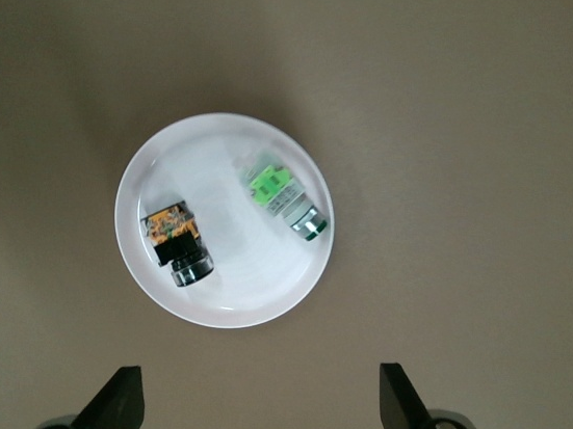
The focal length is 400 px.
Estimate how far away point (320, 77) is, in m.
0.33
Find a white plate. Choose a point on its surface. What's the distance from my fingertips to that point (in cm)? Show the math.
Where the fingertips would meet: at (260, 371), depth ≈ 16.4 cm
White plate: at (267, 269), depth ≈ 36.1 cm
Ahead = object depth − fingertip depth = 36.1 − 16.4 = 19.7 cm
Right of the fingertips ≈ -0.7 cm
Down from the fingertips ≈ -2.0 cm
Total distance = √(ahead² + right² + down²) = √(19.7² + (-0.7)² + (-2.0)²) = 19.8 cm
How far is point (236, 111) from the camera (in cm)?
33.5
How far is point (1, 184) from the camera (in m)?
0.35
